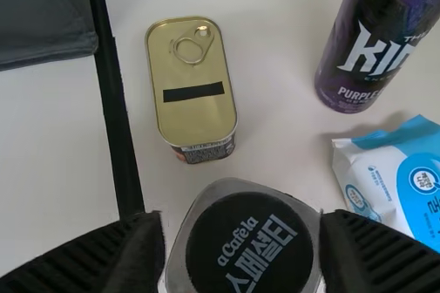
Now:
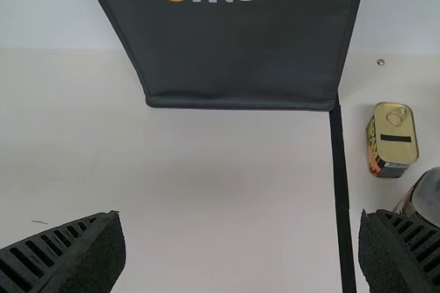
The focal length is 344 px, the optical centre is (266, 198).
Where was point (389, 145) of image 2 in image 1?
[179, 111]
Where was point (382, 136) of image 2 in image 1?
[165, 94]
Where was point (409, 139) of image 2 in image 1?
[219, 89]
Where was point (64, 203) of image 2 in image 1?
out of view
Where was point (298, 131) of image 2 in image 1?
[39, 106]
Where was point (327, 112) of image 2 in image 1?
[90, 57]
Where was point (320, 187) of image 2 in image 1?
[90, 209]
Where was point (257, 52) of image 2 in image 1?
out of view
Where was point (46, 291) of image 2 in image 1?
on the gripper
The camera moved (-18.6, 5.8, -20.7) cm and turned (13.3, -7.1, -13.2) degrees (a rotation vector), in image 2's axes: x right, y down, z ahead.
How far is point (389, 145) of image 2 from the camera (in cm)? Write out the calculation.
Match in image 1: (179, 111)
Lens distortion: small
Corrected for the turn = (179, 111) rotated by (-13.3, 7.1, 13.2) degrees = (237, 181)
Parallax in x = 237 - 389 = -152 px
Pixels from centre = 237 - 266 = -29 px
Depth = (focal length × move right - pixels from centre × move ahead) / parallax = (344 × (-18.6) - (-29) × (-20.7)) / (-152) = (-6398.4 - 600.3) / (-152) = -6998.7 / (-152) = 46.0 cm
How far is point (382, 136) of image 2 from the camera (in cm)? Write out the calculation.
Match in image 1: (165, 94)
Lens distortion: small
Corrected for the turn = (165, 94) rotated by (-13.3, 7.1, 13.2) degrees = (229, 164)
Parallax in x = 229 - 382 = -153 px
Pixels from centre = 229 - 266 = -37 px
Depth = (focal length × move right - pixels from centre × move ahead) / parallax = (344 × (-18.6) - (-37) × (-20.7)) / (-153) = (-6398.4 - 765.9) / (-153) = -7164.3 / (-153) = 46.8 cm
